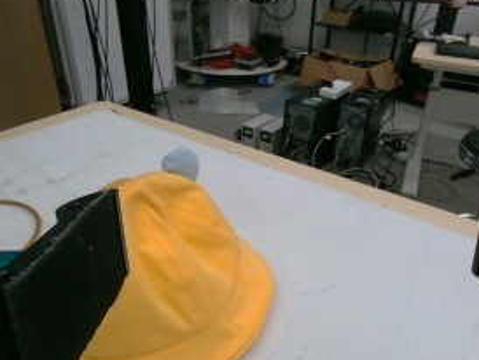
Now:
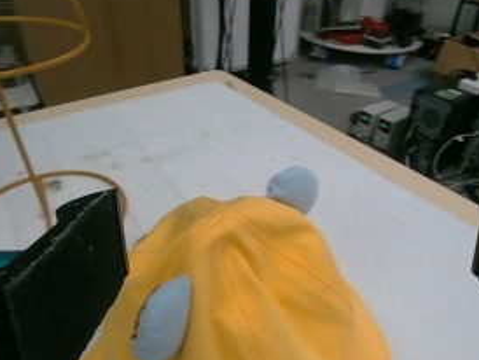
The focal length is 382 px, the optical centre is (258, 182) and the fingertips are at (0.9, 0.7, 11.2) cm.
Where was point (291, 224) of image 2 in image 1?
[182, 185]
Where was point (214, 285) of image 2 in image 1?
[134, 230]
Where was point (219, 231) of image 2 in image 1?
[132, 191]
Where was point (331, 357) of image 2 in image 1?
[226, 269]
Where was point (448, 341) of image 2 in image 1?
[312, 259]
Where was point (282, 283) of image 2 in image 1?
[183, 226]
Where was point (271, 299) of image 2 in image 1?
[177, 235]
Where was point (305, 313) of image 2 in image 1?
[202, 244]
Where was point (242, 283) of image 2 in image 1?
[154, 226]
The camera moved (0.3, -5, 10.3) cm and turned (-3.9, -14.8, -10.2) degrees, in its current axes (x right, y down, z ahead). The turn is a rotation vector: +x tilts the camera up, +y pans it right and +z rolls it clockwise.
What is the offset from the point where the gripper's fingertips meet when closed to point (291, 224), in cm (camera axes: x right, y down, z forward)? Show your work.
Same point in image 1: (182, 185)
Lens distortion: small
Without the rotation = (182, 185) rotated by (3.9, 14.8, 10.2) degrees = (284, 155)
Shift in y = 155 − 224 = -69 px
Pixels from centre = 155 − 182 = -27 px
Depth = (focal length × move down − pixels from centre × move ahead) ÷ shift = (382 × (-5) − (-27) × 10.3) ÷ (-69) = (-1910 − (-278.1)) ÷ (-69) = -1631.9 ÷ (-69) = 23.7 cm
Right of the camera = (x − centre x) × depth ÷ focal length = (291 − 258) × 23.7 ÷ 382 = 2.0 cm
Down from the camera = (y − centre y) × depth ÷ focal length = (224 − 182) × 23.7 ÷ 382 = 2.6 cm
From the fingertips = (right, down, depth) − fingertips = (2.0, 2.6, 23.7) − (0.9, 0.7, 11.2) = (1.1, 1.9, 12.5) cm
Would the fingertips close on that exact spot? no
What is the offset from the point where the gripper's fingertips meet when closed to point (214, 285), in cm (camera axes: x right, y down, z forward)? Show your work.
Same point in image 1: (134, 230)
Lens distortion: small
Without the rotation = (134, 230) rotated by (3.9, 14.8, 10.2) degrees = (233, 189)
Shift in y = 189 − 285 = -96 px
Pixels from centre = 189 − 182 = 7 px
Depth = (focal length × move down − pixels from centre × move ahead) ÷ shift = (382 × (-5) − 7 × 10.3) ÷ (-96) = (-1910 − 72.1) ÷ (-96) = -1982.1 ÷ (-96) = 20.6 cm
Right of the camera = (x − centre x) × depth ÷ focal length = (214 − 258) × 20.6 ÷ 382 = -2.4 cm
Down from the camera = (y − centre y) × depth ÷ focal length = (285 − 182) × 20.6 ÷ 382 = 5.6 cm
From the fingertips = (right, down, depth) − fingertips = (-2.4, 5.6, 20.6) − (0.9, 0.7, 11.2) = (-3.3, 4.9, 9.4) cm
Would the fingertips close on that exact spot? no
